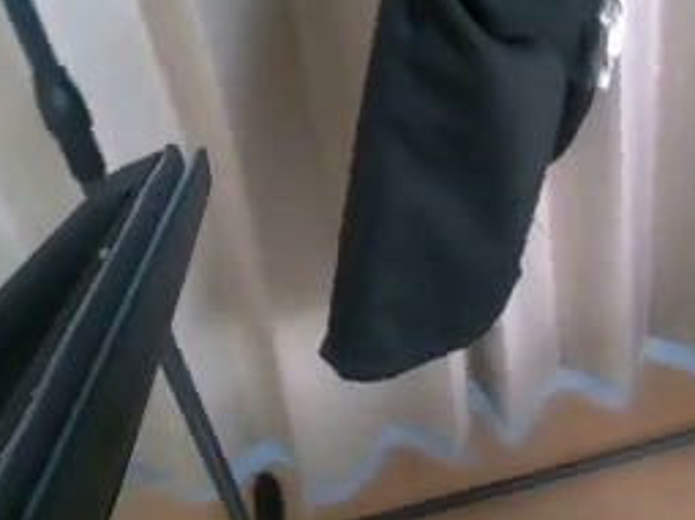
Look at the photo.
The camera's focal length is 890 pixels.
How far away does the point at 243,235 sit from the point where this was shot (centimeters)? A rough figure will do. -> 108 centimeters
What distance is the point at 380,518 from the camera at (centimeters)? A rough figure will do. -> 132 centimeters
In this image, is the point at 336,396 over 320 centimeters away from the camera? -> no
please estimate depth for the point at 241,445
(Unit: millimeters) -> 1379 millimeters
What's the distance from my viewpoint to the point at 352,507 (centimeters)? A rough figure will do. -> 136 centimeters
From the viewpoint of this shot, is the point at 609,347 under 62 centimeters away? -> no
